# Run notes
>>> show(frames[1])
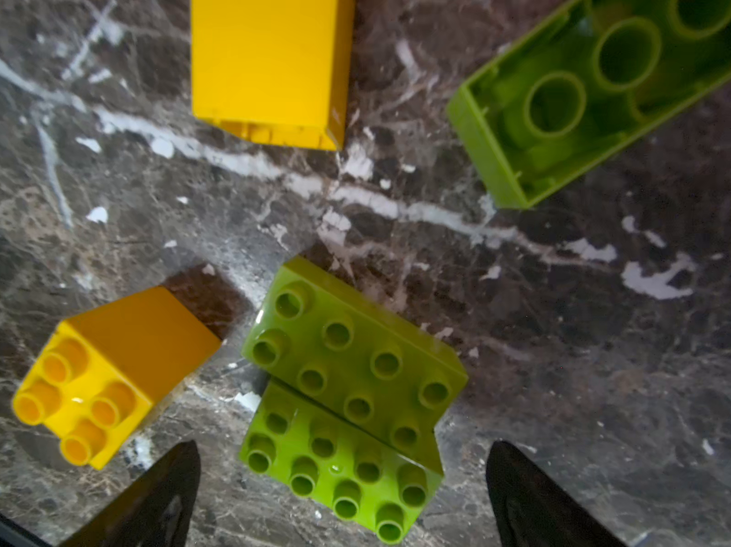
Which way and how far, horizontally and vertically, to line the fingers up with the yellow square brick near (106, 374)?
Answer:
Left by 6.3 cm / up by 3.0 cm.
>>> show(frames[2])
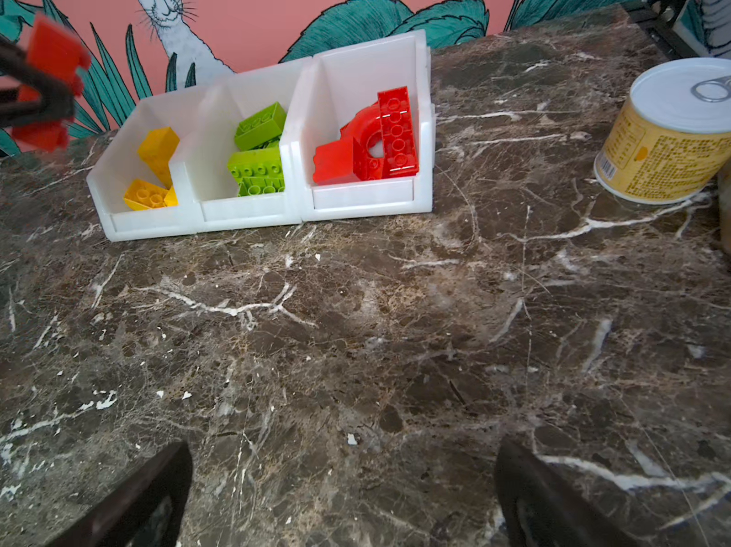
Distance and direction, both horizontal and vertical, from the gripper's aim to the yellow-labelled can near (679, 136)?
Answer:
Right by 22.4 cm / up by 7.7 cm.
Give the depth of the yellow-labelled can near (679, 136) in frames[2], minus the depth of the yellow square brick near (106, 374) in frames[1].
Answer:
12.3 cm.
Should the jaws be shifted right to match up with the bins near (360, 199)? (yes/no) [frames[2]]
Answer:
Yes.
